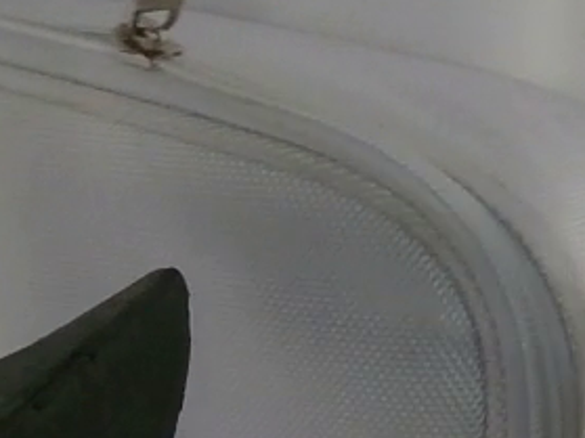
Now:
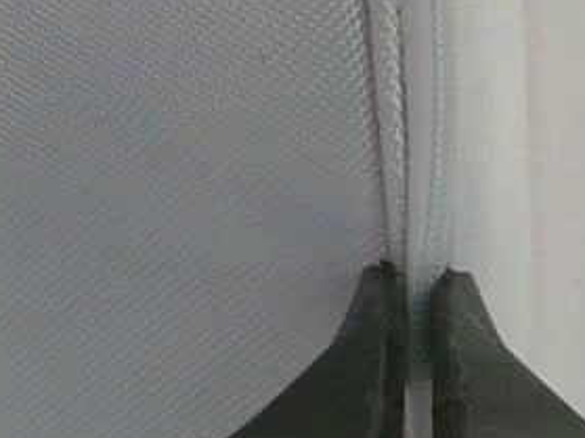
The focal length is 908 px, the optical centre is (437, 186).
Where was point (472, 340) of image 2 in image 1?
on the gripper
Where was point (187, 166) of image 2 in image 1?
out of view
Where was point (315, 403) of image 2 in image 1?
on the gripper
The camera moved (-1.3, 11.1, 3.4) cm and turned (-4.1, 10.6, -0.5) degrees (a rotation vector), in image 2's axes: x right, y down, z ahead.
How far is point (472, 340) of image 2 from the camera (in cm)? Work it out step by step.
Same point in image 1: it moves with the camera, so can't triangulate
Estimated depth ~ 11.0 cm
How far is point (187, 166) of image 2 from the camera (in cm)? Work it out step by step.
Same point in image 1: out of view, so can't triangulate
Estimated depth ~ 15.1 cm
